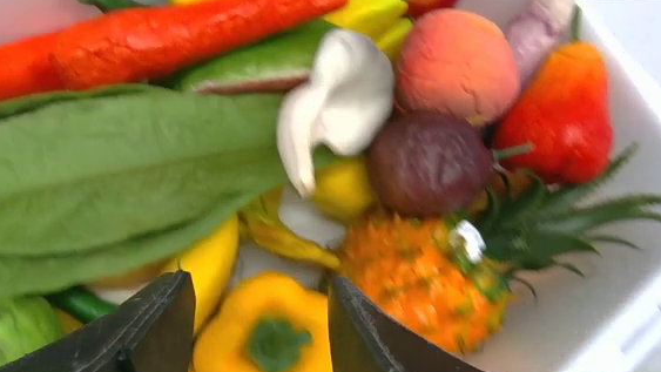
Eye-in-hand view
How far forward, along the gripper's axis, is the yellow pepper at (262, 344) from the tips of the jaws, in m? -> 0.027 m.
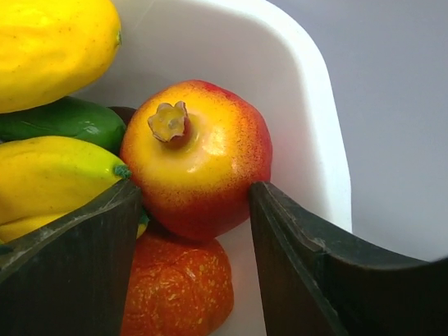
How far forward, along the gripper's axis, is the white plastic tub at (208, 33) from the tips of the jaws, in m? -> 0.079 m.
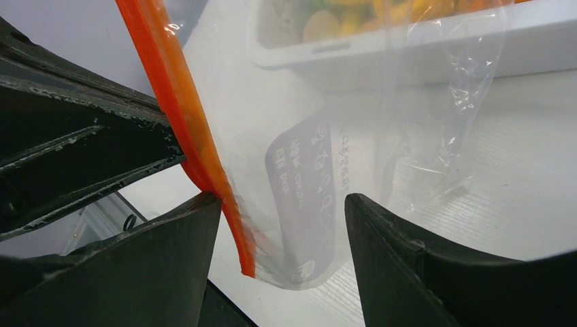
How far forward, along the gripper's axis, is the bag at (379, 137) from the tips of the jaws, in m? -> 0.191 m.
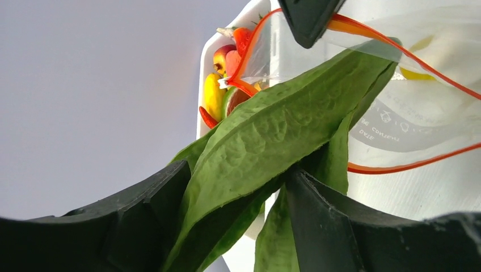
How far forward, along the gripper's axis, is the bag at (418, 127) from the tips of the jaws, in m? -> 0.138 m.
